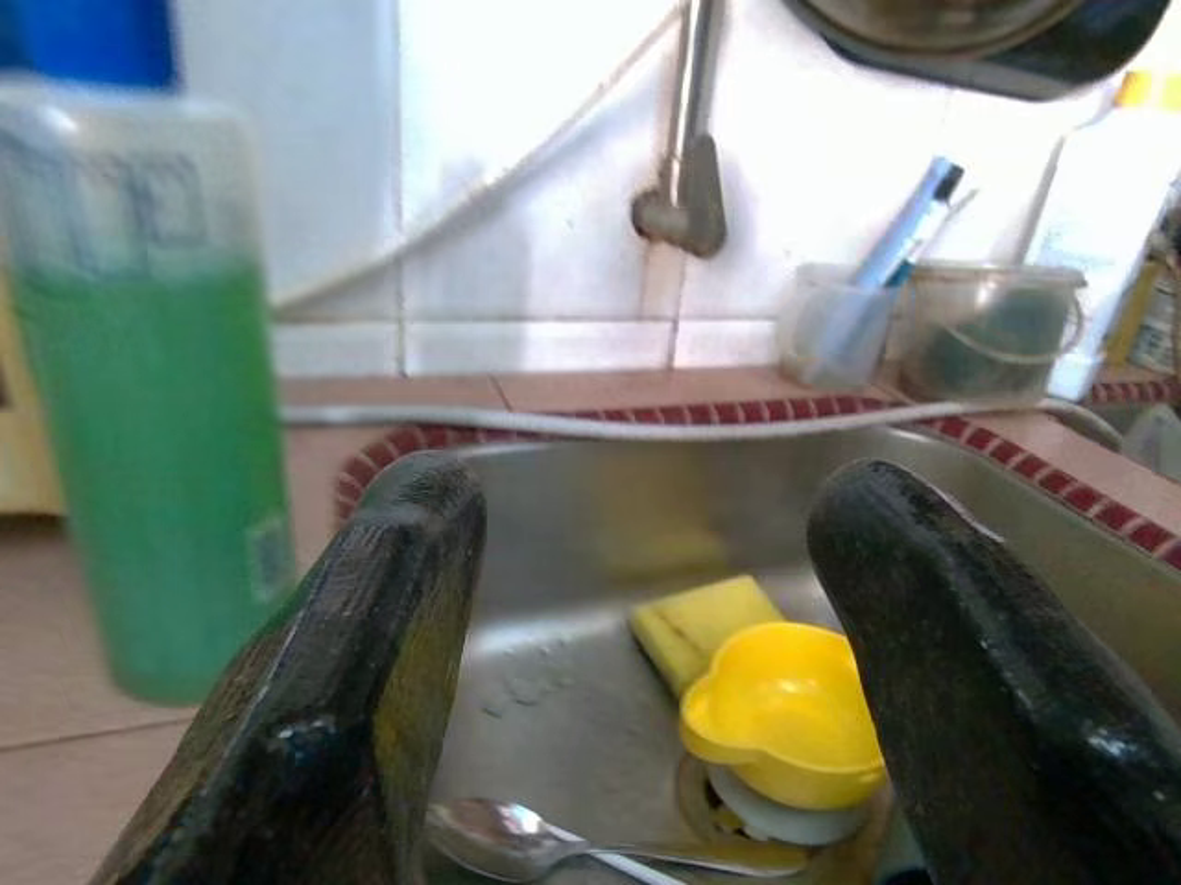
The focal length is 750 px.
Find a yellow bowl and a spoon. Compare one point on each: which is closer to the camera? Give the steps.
Yellow bowl: pixel (777, 710), depth: about 40.3 cm
Spoon: pixel (489, 837), depth: about 36.0 cm
Comparison: 36.0 < 40.3
Closer to the camera: spoon
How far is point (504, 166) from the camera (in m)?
0.430
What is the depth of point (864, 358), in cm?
51.4
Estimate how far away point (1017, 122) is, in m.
0.551
